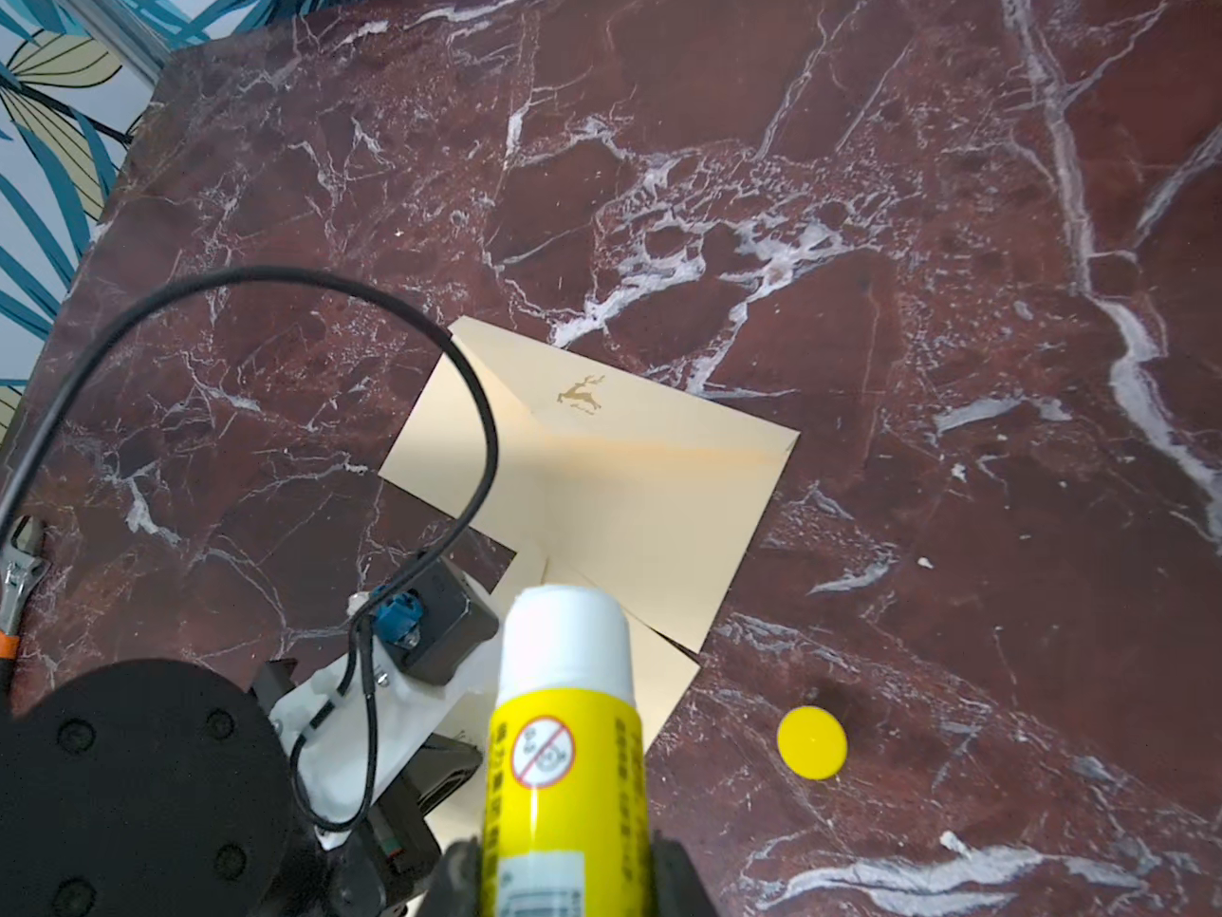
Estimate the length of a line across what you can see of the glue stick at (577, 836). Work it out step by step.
Real size ≈ 2.2 cm
Endpoints: (483, 836), (647, 836)
Apparent size = 647 − 483 = 164 px
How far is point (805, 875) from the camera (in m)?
0.257
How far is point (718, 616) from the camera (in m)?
0.299
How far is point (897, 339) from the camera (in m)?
0.304
